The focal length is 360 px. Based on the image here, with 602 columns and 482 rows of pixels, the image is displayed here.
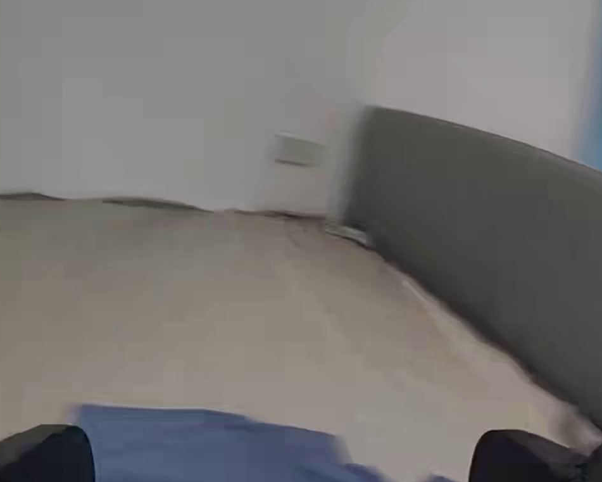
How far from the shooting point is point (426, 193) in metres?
1.091

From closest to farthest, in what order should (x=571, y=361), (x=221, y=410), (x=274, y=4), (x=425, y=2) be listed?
(x=221, y=410)
(x=571, y=361)
(x=274, y=4)
(x=425, y=2)

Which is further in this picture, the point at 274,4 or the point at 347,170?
the point at 347,170

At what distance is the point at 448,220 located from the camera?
3.283 feet

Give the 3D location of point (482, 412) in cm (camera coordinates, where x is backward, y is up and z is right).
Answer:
(-62.3, -34.4, 37.5)

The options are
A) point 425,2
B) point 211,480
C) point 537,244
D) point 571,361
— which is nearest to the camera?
point 211,480

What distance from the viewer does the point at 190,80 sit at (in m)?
1.083

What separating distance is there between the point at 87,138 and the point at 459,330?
50.30 inches

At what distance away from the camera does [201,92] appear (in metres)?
1.118

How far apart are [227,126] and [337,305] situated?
2.380ft

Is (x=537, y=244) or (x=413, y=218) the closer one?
(x=537, y=244)

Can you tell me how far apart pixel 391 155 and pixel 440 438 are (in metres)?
0.965

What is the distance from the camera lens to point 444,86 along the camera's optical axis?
140.5 cm

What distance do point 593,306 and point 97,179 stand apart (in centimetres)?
143.5

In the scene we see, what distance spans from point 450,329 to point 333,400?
49.1 centimetres

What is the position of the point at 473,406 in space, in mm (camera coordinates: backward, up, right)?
(-637, -334, 359)

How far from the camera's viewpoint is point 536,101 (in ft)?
4.225

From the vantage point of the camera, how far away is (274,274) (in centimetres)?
99.6

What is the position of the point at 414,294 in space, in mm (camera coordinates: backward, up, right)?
(-1098, -165, 362)

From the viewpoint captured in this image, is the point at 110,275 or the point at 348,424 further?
the point at 110,275

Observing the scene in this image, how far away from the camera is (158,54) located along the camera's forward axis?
1.004 m

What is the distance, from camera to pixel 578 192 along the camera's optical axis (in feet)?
2.124

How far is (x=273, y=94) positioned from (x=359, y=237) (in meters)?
0.624
